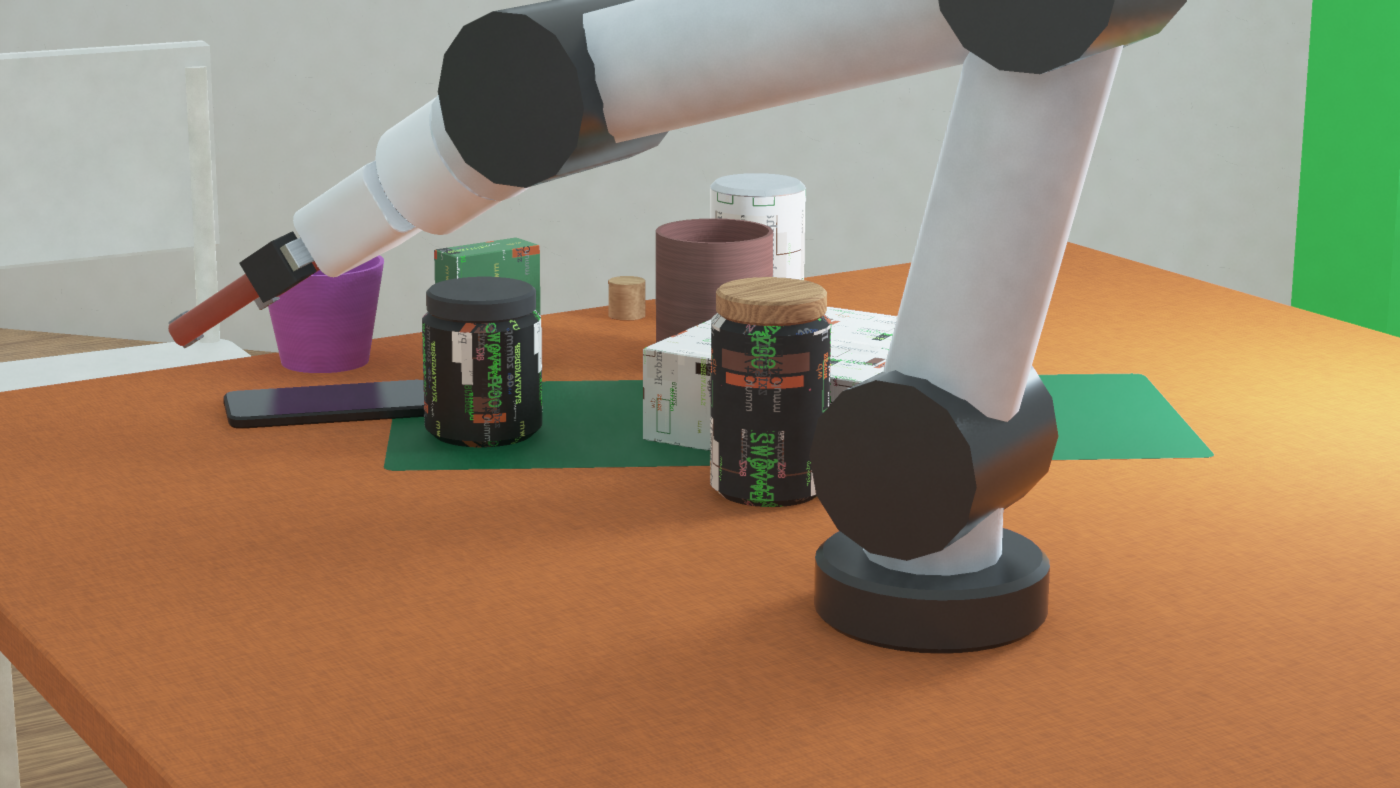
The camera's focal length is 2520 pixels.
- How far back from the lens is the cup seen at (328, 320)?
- 1.81 meters
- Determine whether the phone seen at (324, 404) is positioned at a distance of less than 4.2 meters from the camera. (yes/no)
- Yes
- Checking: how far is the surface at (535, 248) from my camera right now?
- 1.82 meters
